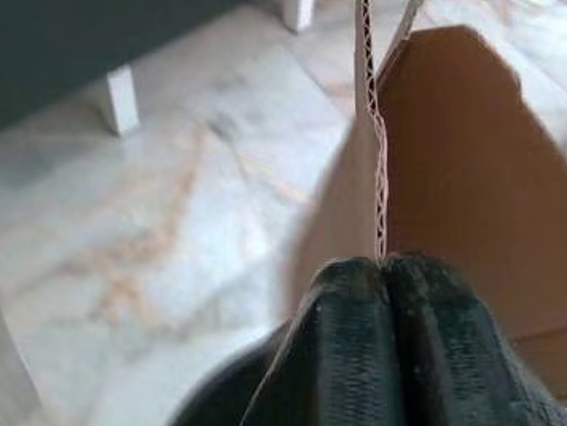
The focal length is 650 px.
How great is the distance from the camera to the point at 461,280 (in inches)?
3.08

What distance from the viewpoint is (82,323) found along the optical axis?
793mm

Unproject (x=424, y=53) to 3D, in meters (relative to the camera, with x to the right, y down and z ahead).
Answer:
(0.035, -0.039, 0.158)

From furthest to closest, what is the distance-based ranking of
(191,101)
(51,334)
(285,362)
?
(191,101), (51,334), (285,362)

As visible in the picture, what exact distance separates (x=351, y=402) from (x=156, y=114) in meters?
0.961

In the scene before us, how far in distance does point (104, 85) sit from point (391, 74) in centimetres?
79.8

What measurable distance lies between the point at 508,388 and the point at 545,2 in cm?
137.1

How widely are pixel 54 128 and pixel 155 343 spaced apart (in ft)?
1.197

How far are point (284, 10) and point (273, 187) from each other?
366 millimetres

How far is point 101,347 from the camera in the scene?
2.555ft

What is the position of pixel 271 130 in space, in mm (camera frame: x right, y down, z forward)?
(-17, -126, 990)

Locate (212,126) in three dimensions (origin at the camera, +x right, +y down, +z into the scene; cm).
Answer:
(-10.5, -12.9, 98.3)

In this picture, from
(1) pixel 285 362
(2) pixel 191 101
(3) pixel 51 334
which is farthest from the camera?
(2) pixel 191 101

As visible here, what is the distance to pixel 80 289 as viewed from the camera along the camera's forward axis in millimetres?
818

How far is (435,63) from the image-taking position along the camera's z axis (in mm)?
158

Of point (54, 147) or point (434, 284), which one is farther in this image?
point (54, 147)

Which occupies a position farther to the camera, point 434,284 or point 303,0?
point 303,0

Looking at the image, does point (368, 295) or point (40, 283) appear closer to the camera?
point (368, 295)

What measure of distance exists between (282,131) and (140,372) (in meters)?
0.418

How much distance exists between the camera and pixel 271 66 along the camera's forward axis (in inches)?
42.13

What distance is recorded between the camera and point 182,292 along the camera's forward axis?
0.826m

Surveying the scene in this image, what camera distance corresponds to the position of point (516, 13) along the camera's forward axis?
4.031ft

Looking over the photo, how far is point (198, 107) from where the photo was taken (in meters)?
1.003
